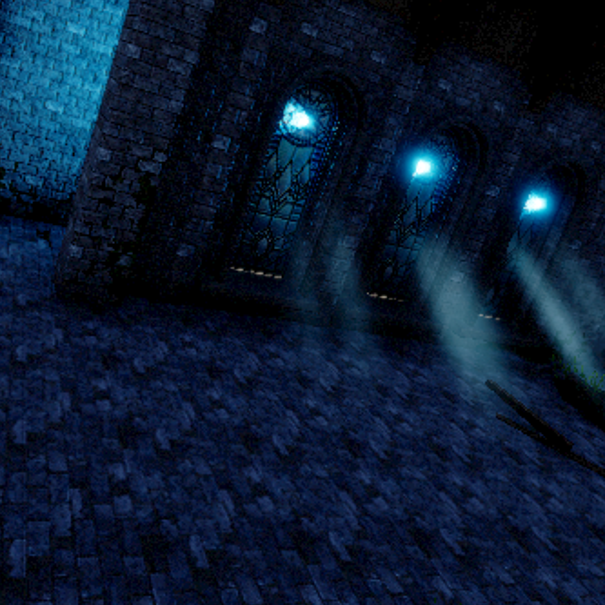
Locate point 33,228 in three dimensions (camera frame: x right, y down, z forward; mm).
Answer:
(-5319, -1491, 11038)

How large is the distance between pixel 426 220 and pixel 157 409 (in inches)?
288

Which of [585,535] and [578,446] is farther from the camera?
[578,446]

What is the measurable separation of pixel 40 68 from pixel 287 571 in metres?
9.37

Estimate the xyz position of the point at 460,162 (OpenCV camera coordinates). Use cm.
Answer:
(323, -294, 1191)

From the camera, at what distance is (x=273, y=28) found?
28.3ft

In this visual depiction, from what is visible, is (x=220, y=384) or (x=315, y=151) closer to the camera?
(x=220, y=384)

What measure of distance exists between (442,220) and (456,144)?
161cm

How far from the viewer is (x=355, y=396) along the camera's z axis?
948 cm

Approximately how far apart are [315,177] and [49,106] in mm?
5337

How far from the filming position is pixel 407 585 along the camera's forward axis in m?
6.21

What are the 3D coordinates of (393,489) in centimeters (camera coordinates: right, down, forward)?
(105, 214, 759)

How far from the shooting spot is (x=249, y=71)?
8.81 metres

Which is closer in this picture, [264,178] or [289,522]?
[289,522]

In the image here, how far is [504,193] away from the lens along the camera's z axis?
40.4 ft

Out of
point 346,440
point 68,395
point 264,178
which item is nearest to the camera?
point 68,395

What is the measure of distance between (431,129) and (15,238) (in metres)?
7.94

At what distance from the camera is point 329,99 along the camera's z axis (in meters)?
10.1

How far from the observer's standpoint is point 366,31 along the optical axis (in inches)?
370

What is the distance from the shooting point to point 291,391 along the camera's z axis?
886 cm

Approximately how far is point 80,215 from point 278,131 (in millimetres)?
3749

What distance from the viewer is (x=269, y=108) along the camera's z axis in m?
9.25

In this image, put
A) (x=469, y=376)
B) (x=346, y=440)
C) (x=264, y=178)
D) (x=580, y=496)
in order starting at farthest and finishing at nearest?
(x=469, y=376), (x=264, y=178), (x=580, y=496), (x=346, y=440)
